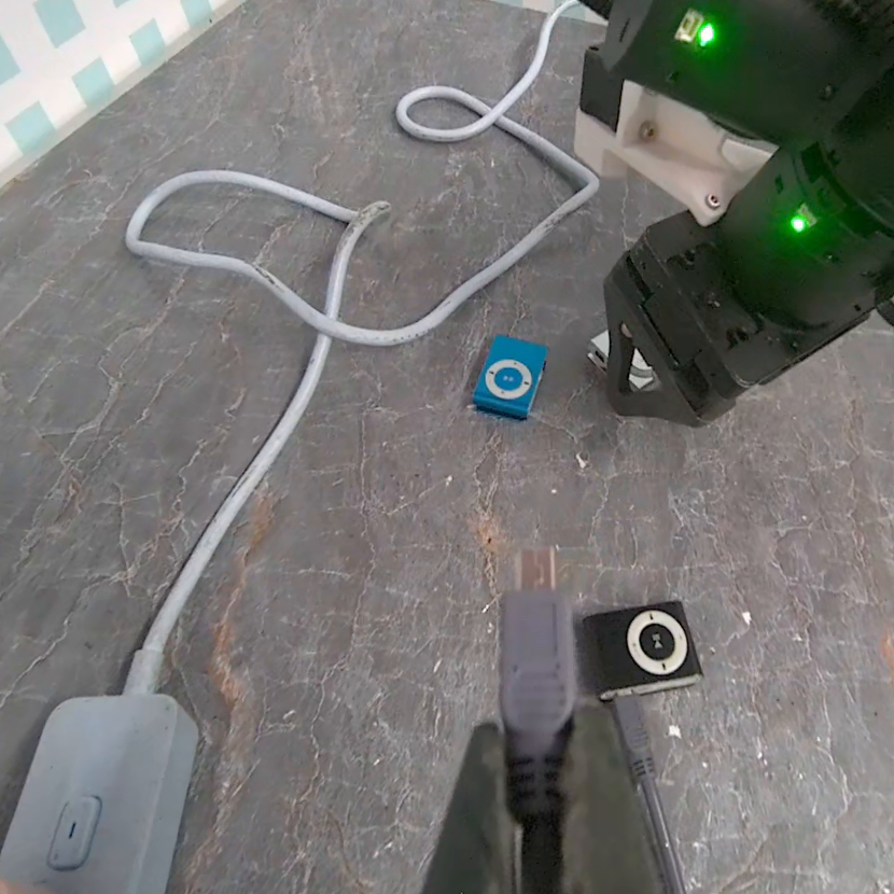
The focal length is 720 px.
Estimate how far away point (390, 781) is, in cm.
25.8
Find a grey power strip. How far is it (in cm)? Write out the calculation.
Pixel: (87, 848)
Endpoints: (5, 838), (169, 874)
Apparent size = √((169 − 5)² + (874 − 838)²) = 168 px
Actual size ≈ 5.0 cm
Depth = focal length × actual size ÷ apparent size = 720 × 5.0 ÷ 168 = 21.4 cm
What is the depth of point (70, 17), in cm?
51.5
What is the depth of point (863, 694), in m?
0.28
